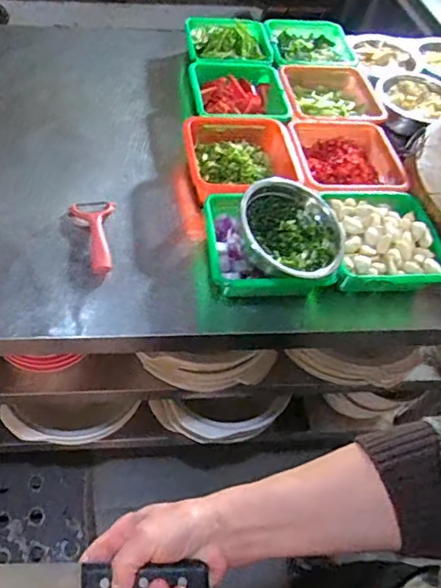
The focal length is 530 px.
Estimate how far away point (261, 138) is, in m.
0.858
